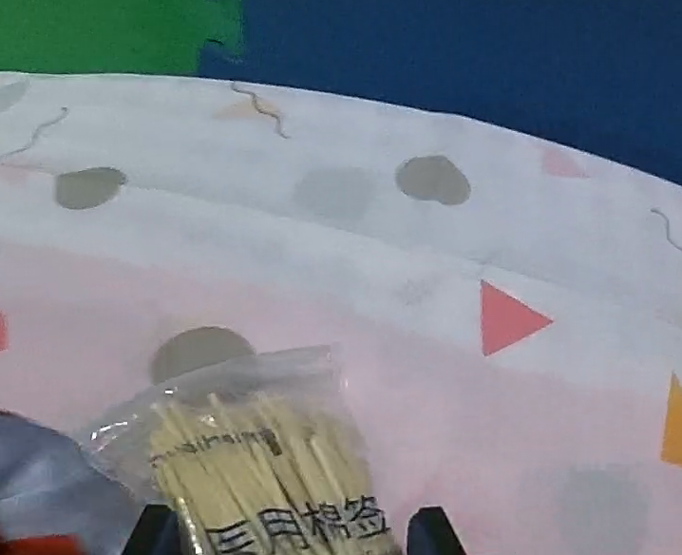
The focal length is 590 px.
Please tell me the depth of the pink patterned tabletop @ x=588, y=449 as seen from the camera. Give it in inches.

6.2

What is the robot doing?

It seems to be picking up or placing a clear bag of thin sticks.

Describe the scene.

A clear plastic bag of thin wooden sticks with dark Chinese printing sits between two black gripper fingers. Below it is a pink and white cloth-like surface decorated with triangles, rounded blobs and squiggles. Green and dark blue areas lie beyond its edge, and part of a grayish-blue item shows at the lower left.

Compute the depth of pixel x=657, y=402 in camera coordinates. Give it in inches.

6.7

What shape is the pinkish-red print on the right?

A triangle.

